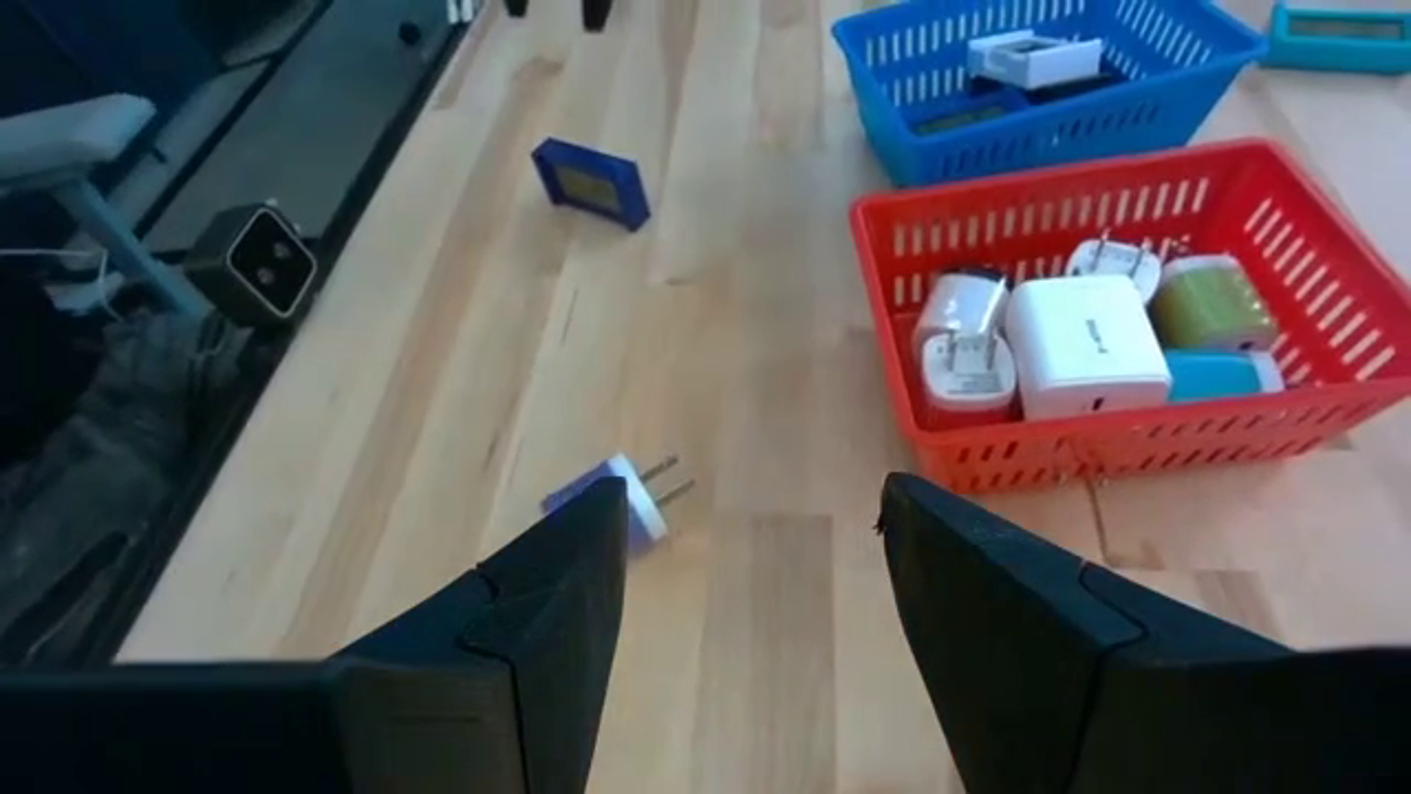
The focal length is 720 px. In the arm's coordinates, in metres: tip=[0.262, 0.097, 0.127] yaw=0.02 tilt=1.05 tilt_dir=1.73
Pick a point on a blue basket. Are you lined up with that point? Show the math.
Blue basket: pixel (1178, 45)
Where the gripper would land, going straight down: (846, 743)
Error right in the picture ≈ 0.186 m
Error up in the picture ≈ 0.274 m
Picture right, in the arm's axes = (cos(yaw), sin(yaw)) = (cos(0.02), sin(0.02)) = (1.000, 0.020)
Picture up, in the arm's axes = (-sin(yaw), cos(yaw)) = (-0.020, 1.000)
Move = error right · picture right + error up · picture up = 0.186 · (1.000, 0.020) + 0.274 · (-0.020, 1.000) = (0.181, 0.278) m
New position = tip + move = (0.262, 0.097) + (0.181, 0.278) = (0.443, 0.375) m
Length of the move = √(0.181² + 0.278²) = 0.332 m
Lined up (within 0.02 m)? 0.332 ≥ 0.02, so no
